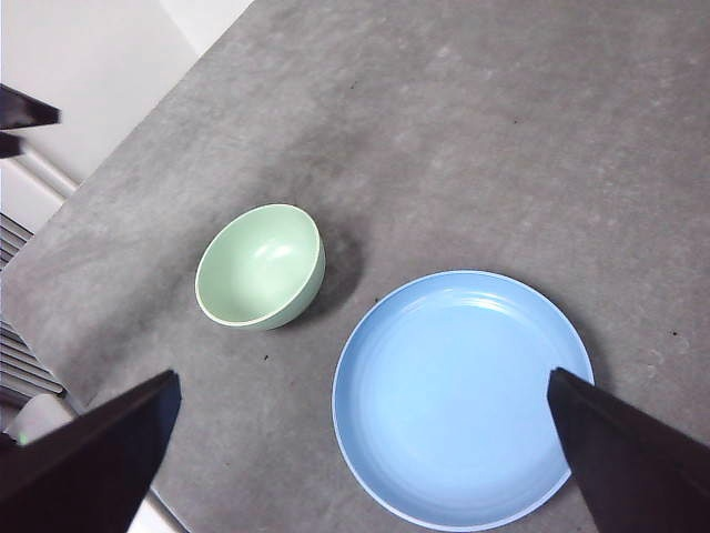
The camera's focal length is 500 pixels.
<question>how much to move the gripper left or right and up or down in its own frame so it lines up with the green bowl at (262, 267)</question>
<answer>0.110 metres to the left / 0.127 metres down.</answer>
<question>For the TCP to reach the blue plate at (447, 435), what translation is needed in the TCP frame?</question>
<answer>0.064 metres to the right / 0.189 metres down / 0.207 metres forward.</answer>
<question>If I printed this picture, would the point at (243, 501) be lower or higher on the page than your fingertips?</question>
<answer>Lower.</answer>
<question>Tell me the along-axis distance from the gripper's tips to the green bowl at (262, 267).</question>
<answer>0.402 metres.</answer>
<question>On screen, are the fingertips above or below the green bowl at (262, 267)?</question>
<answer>Below.</answer>
